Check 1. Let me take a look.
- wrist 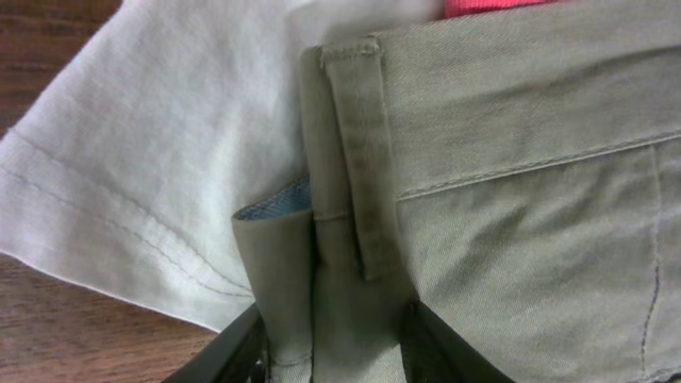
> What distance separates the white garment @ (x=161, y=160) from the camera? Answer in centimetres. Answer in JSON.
{"value_cm": 7.7}
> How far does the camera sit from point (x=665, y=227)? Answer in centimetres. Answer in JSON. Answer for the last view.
{"value_cm": 11.2}
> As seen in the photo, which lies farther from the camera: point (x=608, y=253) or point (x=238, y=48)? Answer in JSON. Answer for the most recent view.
{"value": "point (x=608, y=253)"}
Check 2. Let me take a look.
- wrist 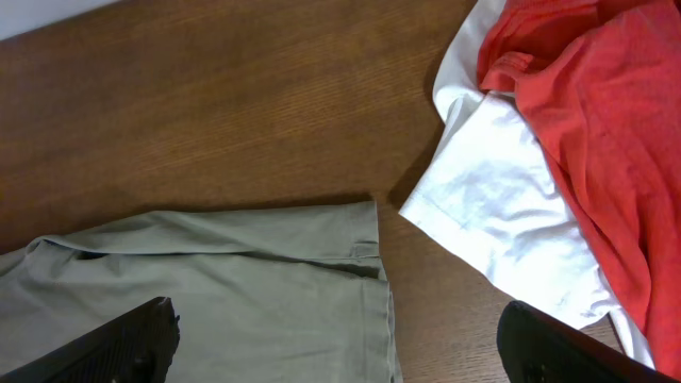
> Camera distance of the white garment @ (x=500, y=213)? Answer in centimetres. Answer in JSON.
{"value_cm": 23.3}
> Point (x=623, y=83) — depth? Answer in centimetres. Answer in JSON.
{"value_cm": 20.6}
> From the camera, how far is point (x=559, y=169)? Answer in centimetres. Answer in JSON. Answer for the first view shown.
{"value_cm": 9.8}
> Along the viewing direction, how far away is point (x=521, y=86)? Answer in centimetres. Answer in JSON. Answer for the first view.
{"value_cm": 8.9}
